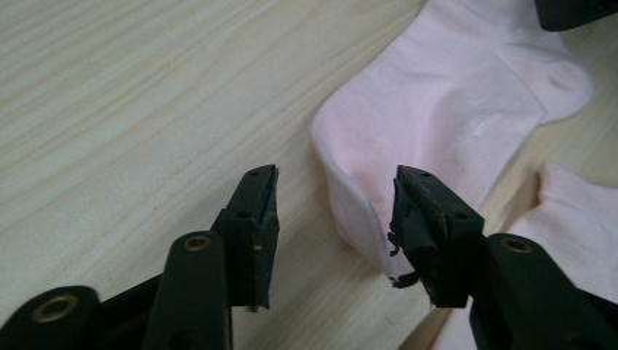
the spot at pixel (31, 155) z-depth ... 0.12 metres.
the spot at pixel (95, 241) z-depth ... 0.12 metres.
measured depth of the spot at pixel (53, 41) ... 0.14 metres.
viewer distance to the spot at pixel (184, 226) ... 0.12 metres.
